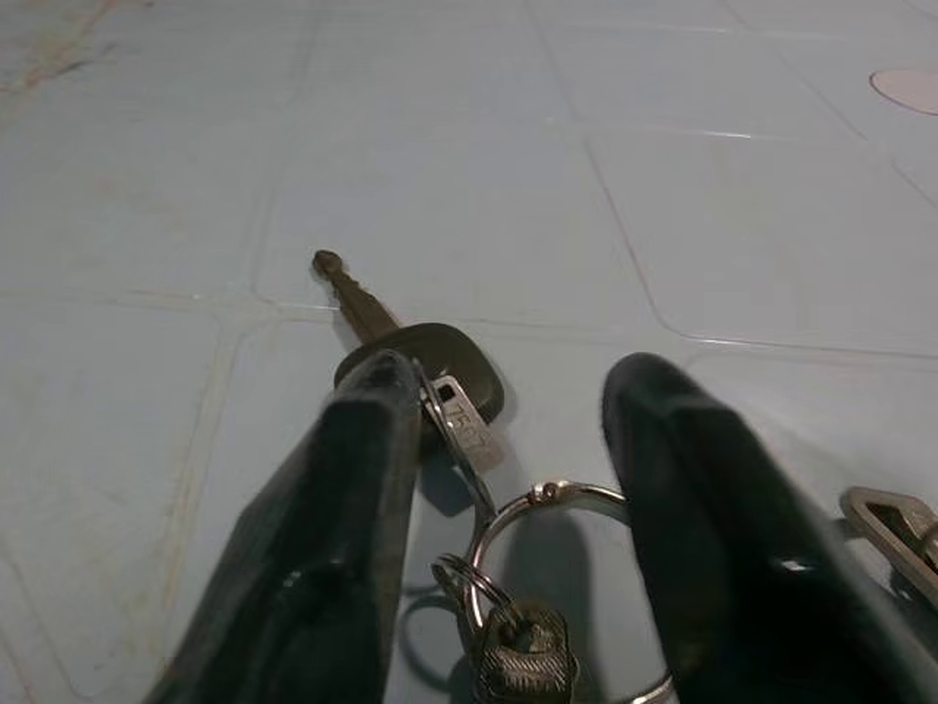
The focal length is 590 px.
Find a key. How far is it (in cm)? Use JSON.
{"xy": [525, 663], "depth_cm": 9.4}
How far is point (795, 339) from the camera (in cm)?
14.4
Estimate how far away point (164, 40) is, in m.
0.26
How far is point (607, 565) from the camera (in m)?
0.10
